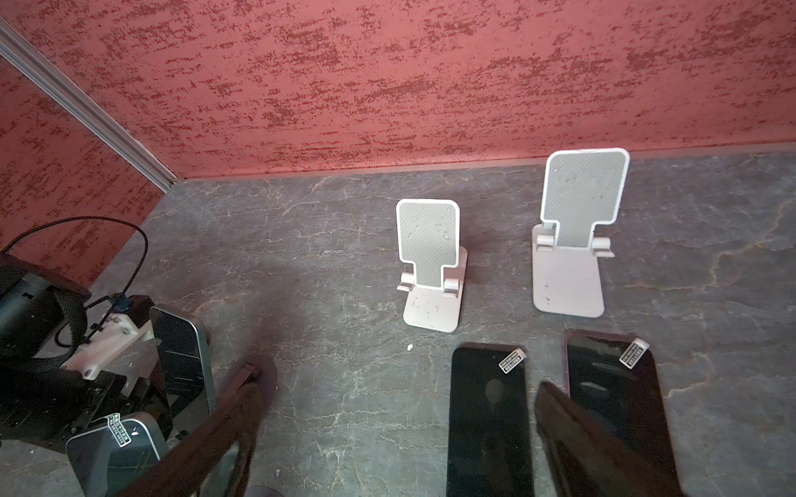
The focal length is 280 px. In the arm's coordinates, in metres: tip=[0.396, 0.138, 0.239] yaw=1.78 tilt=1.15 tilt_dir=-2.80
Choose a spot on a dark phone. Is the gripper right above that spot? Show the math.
Dark phone: at (487, 425)
Spot straight below the gripper: (457, 448)
Offset right in the picture ≈ 0.031 m
Offset up in the picture ≈ 0.016 m
Picture right, in the arm's axes = (cos(yaw), sin(yaw)) = (cos(1.78), sin(1.78)) = (-0.208, 0.978)
Picture up, in the arm's axes = (-sin(yaw), cos(yaw)) = (-0.978, -0.208)
Move = offset right × picture right + offset up × picture up = 0.031 × (-0.208, 0.978) + 0.016 × (-0.978, -0.208) = (-0.022, 0.027) m
Target = tip + move = (0.396, 0.138) + (-0.022, 0.027) = (0.374, 0.165) m
Distance to move = √((-0.022)² + 0.027²) = 0.035 m
Lined up (within 0.02 m)? 0.035 ≥ 0.02, so no
